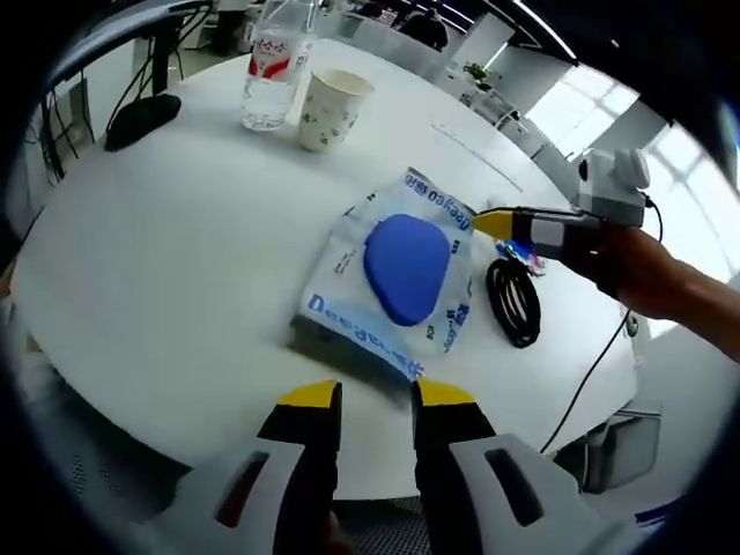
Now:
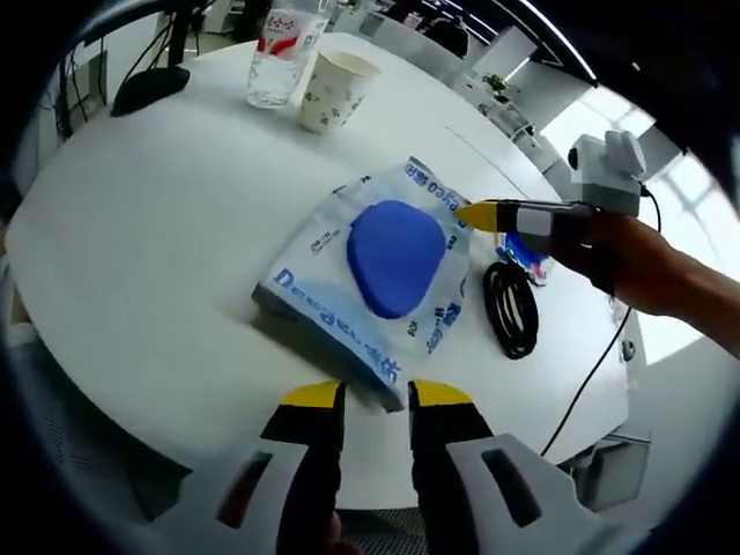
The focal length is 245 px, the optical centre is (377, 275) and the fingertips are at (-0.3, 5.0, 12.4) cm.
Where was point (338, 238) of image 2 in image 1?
[355, 258]
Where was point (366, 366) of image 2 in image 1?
[398, 371]
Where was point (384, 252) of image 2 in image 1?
[397, 265]
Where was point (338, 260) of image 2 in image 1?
[358, 279]
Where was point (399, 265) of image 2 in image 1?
[412, 275]
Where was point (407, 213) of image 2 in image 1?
[412, 224]
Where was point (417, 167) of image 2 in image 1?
[417, 177]
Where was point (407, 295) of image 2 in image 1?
[422, 302]
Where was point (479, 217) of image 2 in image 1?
[493, 228]
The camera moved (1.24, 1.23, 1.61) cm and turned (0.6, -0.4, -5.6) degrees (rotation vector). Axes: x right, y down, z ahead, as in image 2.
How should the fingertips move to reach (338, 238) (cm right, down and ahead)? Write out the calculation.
In image 1: (355, 258)
Lens distortion: small
With the camera's turn undone = (355, 258) rotated by (-0.6, 0.4, 5.6) degrees = (358, 259)
Parallax in y = 259 - 238 = 21 px
Pixels from centre = 259 - 275 = -16 px
Depth = (focal length * move down - pixels from centre * move ahead) / parallax = (245 * 1.23 - (-16) * 1.61) / 21 = (301.35 - (-25.76)) / 21 = 327.11 / 21 = 15.6 cm
Right of the camera = (x - centre x) * depth / focal length = (338 - 377) * 15.6 / 245 = -2.5 cm
Down from the camera = (y - centre y) * depth / focal length = (238 - 275) * 15.6 / 245 = -2.4 cm
From the fingertips = (right, down, depth) - fingertips = (-2.5, -2.4, 15.6) - (-0.3, 5.0, 12.4) = (-2.2, -7.4, 3.2) cm
Would closing now pinch that exact spot? no
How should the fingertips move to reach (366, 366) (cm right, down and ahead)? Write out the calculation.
In image 1: (398, 371)
Lens distortion: small
With the camera's turn undone = (398, 371) rotated by (-0.6, 0.4, 5.6) degrees = (390, 376)
Parallax in x = 390 - 366 = 24 px
Pixels from centre = 390 - 377 = 13 px
Depth = (focal length * move right - pixels from centre * move ahead) / parallax = (245 * 1.24 - 13 * 1.61) / 24 = (303.8 - 20.93) / 24 = 282.87 / 24 = 11.8 cm
Right of the camera: about -0.5 cm
Down from the camera: about 4.6 cm
From the fingertips = (right, down, depth) - fingertips = (-0.5, 4.6, 11.8) - (-0.3, 5.0, 12.4) = (-0.2, -0.4, -0.6) cm
Would closing now pinch that exact spot? yes
